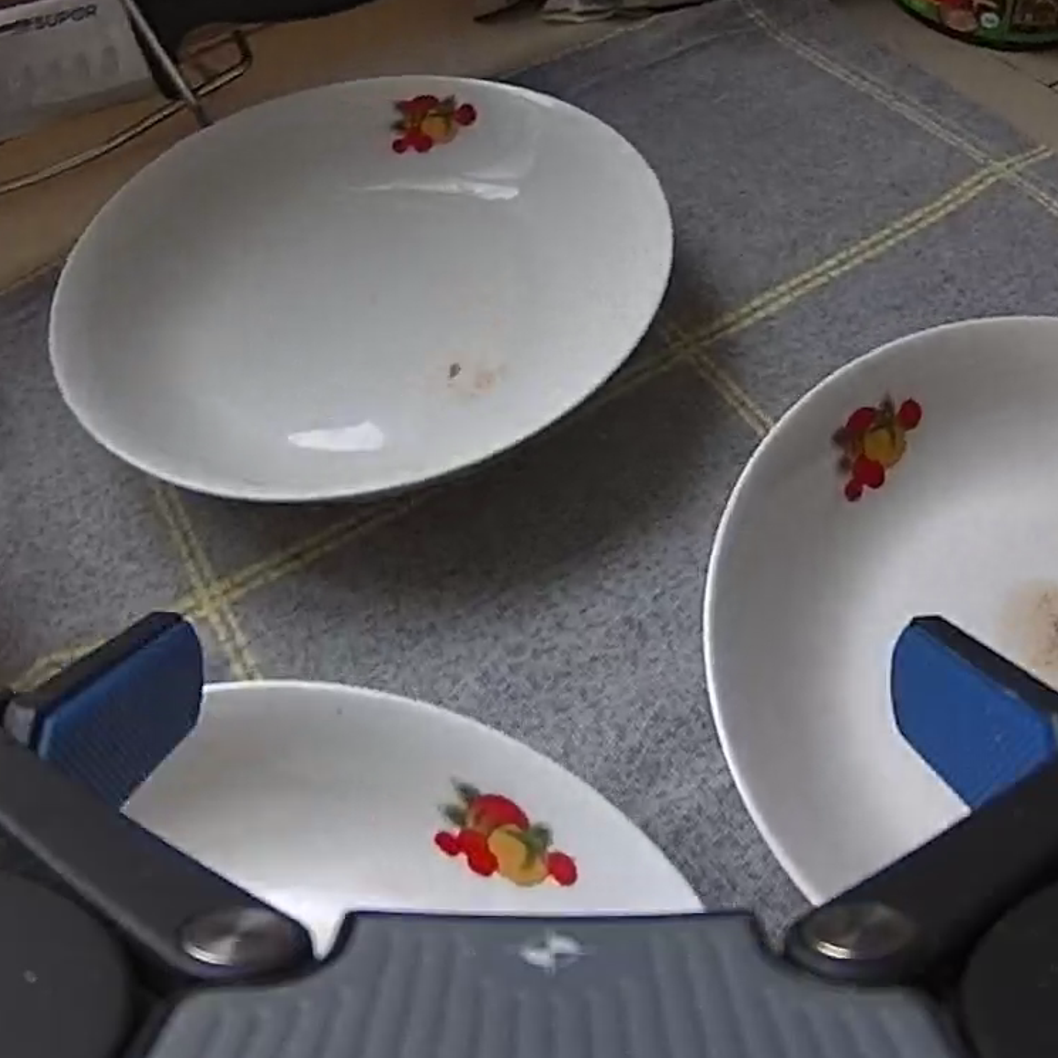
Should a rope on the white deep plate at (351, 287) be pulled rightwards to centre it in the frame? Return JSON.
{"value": "yes"}
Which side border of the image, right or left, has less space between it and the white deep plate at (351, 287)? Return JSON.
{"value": "left"}
